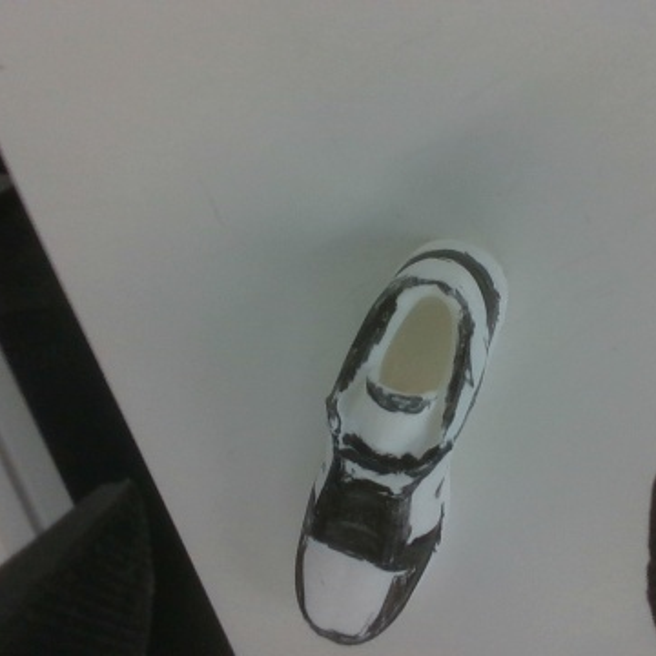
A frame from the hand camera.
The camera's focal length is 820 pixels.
Query: How big is the gap between the gripper tips and the shoe at 396,438 in m? Round it. Answer in JSON.
Result: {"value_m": 0.15}
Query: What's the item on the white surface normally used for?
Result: Wearing on a foot
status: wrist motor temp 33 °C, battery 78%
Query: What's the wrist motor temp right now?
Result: The wrist motor is at 33 °C.
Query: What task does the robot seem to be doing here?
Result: It looks like the gripper is approaching a shoe, probably to pick it up.
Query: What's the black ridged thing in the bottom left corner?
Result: It looks like one of the gripper's own fingers.
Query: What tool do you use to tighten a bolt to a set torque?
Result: A torque wrench
